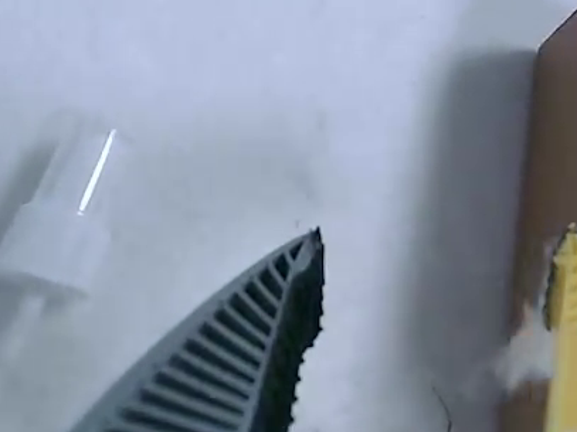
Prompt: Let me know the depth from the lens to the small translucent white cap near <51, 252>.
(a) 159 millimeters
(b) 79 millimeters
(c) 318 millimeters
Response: (a)

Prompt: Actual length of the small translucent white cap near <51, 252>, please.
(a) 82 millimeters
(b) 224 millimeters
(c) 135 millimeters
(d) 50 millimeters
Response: (d)

